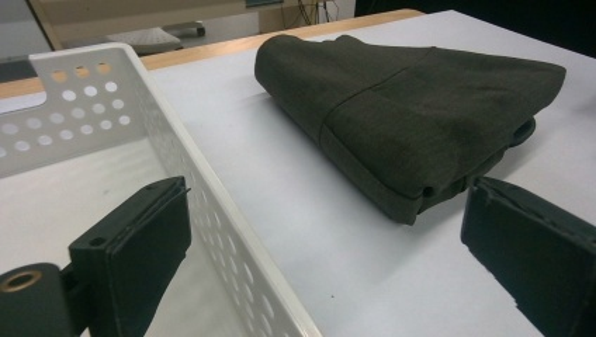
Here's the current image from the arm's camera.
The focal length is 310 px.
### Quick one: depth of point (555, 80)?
26.0 cm.

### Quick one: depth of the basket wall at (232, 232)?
12.4 cm.

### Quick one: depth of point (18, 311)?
5.0 cm.

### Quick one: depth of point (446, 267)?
20.0 cm.

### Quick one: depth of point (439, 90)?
25.8 cm.

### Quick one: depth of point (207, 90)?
35.4 cm.

